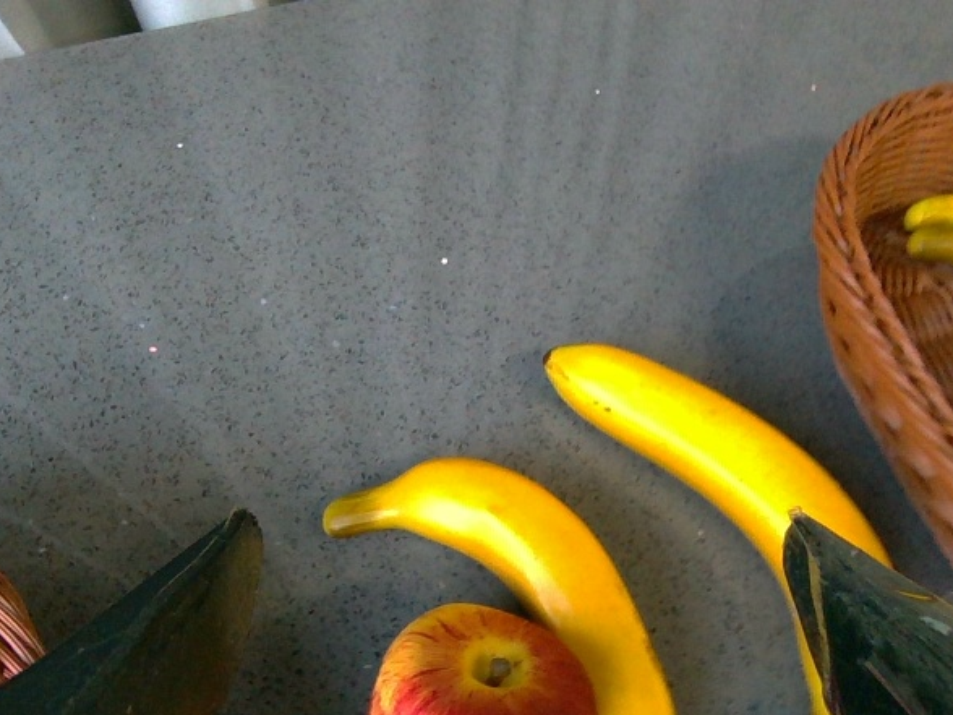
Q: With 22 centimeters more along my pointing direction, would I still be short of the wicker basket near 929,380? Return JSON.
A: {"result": false}
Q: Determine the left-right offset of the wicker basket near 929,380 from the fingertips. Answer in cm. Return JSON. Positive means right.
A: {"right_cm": 16.3}
